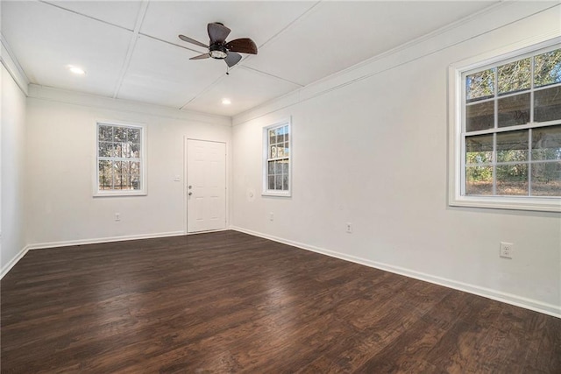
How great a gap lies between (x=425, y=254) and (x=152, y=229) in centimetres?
485

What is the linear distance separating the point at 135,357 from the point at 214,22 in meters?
2.90

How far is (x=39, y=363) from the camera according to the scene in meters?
1.58

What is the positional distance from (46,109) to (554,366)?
6.66 metres

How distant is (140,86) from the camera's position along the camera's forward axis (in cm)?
432

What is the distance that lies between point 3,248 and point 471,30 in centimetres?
566

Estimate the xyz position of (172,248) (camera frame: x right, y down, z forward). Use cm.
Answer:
(-182, 103, 442)

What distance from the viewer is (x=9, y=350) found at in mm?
1686

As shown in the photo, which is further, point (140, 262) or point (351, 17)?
point (140, 262)

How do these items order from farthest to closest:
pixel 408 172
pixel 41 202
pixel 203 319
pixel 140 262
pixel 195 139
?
pixel 195 139
pixel 41 202
pixel 140 262
pixel 408 172
pixel 203 319

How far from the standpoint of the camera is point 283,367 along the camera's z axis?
155 cm

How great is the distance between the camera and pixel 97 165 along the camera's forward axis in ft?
15.9

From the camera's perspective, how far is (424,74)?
115 inches

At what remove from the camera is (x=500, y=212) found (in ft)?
7.98

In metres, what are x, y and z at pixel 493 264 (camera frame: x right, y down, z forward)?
(1.99, 0.73, 2.46)

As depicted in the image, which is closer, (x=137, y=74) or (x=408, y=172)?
(x=408, y=172)

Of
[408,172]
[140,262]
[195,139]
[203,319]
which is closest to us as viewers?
[203,319]

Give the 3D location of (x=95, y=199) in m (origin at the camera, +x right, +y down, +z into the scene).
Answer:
(-3.37, 0.22, 4.78)

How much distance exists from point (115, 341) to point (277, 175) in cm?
378

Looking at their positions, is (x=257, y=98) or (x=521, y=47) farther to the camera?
(x=257, y=98)

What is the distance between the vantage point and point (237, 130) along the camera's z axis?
616 centimetres

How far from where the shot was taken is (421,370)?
154 cm

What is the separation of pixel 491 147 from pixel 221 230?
16.7 feet
